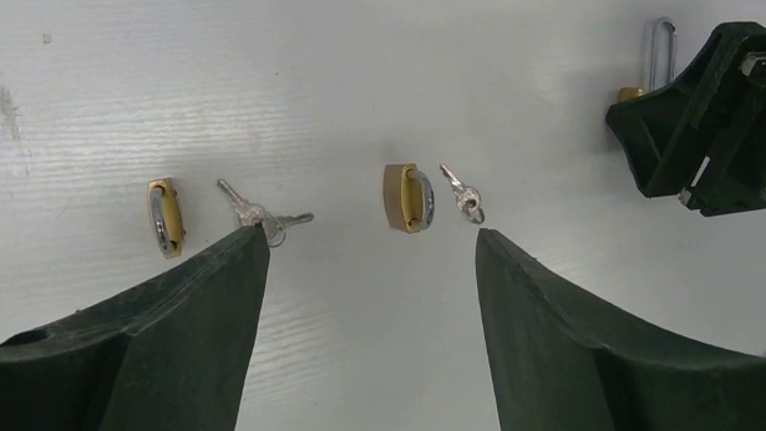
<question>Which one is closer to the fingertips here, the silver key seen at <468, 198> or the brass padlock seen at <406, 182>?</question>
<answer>the brass padlock</answer>
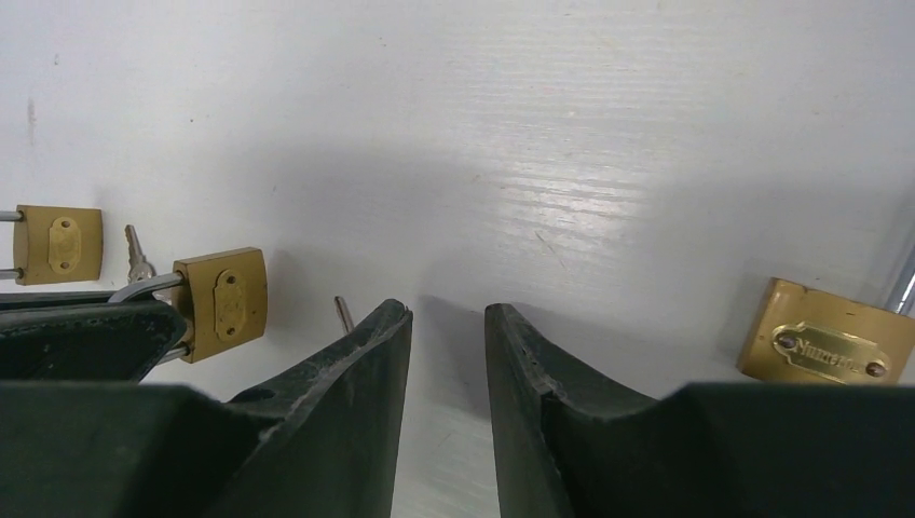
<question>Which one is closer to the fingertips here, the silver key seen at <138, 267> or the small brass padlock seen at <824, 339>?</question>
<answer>the small brass padlock</answer>
